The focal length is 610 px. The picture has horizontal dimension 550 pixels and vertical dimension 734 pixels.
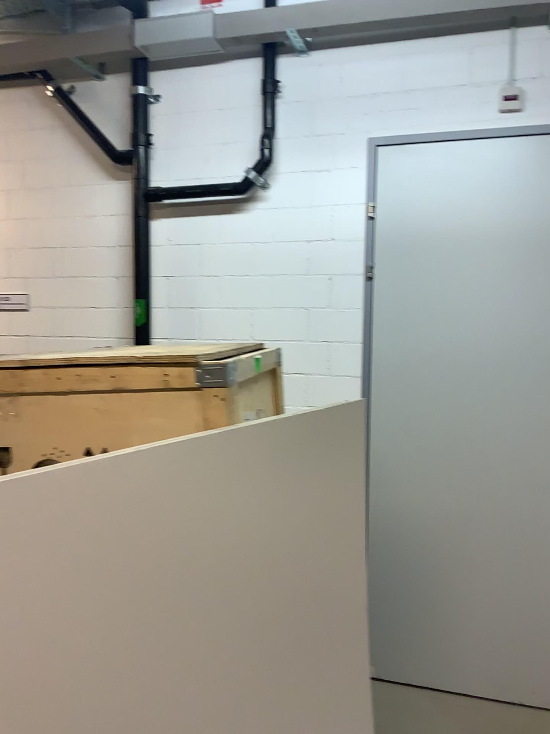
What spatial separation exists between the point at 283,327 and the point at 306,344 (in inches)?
5.1

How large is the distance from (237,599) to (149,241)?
2.09 metres

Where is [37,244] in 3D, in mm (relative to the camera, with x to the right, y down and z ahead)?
(-1202, -585, 3092)

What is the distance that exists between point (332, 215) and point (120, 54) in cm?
122

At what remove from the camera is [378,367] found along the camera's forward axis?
103 inches

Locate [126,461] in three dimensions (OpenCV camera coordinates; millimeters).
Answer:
(-225, 156, 928)

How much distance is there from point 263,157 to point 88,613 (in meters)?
2.25

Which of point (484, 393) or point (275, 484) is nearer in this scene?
point (275, 484)

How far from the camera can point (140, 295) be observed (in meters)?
2.89

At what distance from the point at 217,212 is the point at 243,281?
34 centimetres

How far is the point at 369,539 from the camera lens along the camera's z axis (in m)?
2.66

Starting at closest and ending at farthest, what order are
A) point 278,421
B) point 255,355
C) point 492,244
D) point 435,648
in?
point 278,421 → point 255,355 → point 492,244 → point 435,648

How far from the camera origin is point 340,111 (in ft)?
8.57

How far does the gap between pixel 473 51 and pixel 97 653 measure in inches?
98.9

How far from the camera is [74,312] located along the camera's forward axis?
3029 mm

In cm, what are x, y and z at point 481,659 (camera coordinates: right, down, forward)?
(87, 126, 255)

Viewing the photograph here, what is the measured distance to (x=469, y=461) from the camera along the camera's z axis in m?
2.52

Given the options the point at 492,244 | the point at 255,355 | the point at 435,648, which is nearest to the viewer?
the point at 255,355

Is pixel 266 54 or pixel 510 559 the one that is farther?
pixel 266 54

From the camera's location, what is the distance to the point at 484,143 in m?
2.44

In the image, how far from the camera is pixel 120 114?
292 cm

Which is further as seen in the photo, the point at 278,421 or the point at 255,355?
the point at 255,355

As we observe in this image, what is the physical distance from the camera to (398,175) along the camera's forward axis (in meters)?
2.54
